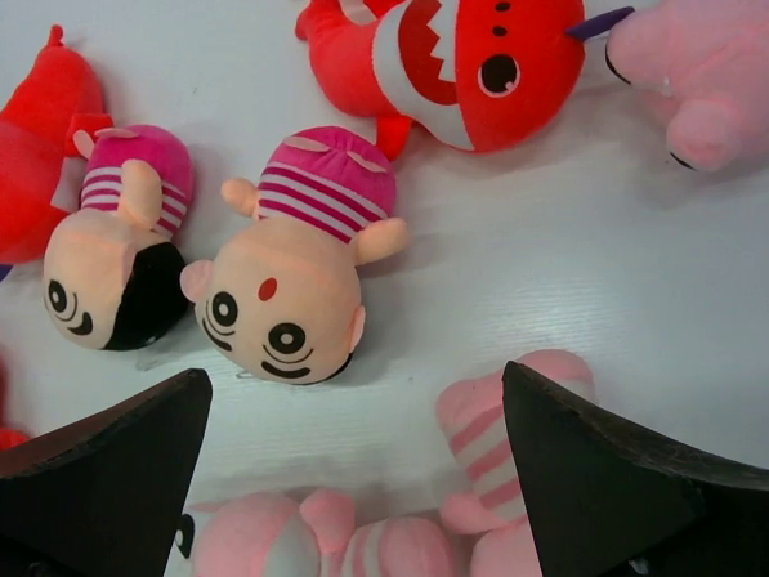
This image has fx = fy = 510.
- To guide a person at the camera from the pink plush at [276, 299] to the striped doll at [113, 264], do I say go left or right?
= left
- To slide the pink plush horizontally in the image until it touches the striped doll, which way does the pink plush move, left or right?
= left
